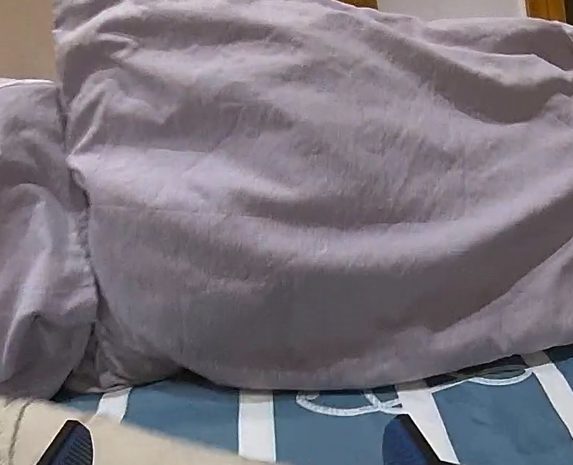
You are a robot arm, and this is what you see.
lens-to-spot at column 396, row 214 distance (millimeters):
311
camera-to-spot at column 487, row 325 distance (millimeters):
333
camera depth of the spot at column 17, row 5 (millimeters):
356
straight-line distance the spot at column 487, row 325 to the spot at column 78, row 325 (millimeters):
355
